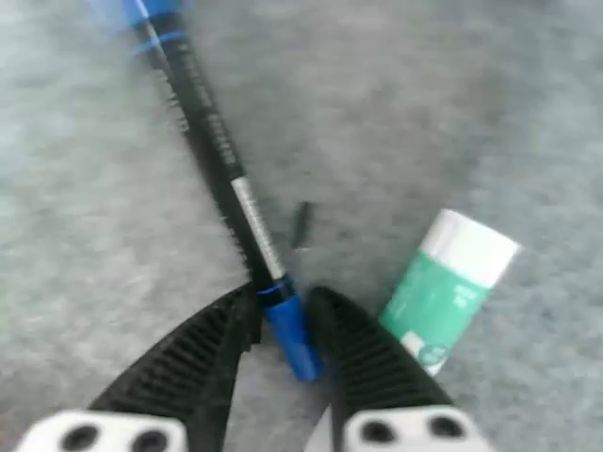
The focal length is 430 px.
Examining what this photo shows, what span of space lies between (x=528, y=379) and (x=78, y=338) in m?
0.129

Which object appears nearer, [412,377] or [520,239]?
[412,377]

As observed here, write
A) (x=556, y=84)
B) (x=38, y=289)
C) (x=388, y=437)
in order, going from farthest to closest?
(x=38, y=289)
(x=556, y=84)
(x=388, y=437)

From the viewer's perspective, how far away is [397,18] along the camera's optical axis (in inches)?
3.84

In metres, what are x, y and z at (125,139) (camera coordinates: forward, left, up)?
(0.107, 0.042, 0.020)

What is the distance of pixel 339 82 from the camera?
10.2 cm

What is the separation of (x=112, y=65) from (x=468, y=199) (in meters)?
0.093

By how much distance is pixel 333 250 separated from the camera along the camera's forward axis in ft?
0.378

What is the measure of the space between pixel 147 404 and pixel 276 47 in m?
0.082

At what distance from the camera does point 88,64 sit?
10.2cm

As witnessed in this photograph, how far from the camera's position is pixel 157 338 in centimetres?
12.3

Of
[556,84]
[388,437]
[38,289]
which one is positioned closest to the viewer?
[388,437]

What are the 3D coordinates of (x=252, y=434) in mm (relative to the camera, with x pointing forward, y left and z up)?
(135, 14, -67)

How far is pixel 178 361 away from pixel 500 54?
0.326ft

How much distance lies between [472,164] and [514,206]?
15 millimetres

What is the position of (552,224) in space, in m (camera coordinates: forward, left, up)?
(0.107, -0.064, -0.001)

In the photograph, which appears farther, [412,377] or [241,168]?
[241,168]

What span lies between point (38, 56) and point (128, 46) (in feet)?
0.073

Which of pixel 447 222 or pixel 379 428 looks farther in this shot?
pixel 447 222

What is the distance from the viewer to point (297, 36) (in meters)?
0.100

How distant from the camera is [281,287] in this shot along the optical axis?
11.8 cm

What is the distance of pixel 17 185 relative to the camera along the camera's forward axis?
113 mm

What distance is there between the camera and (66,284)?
120mm
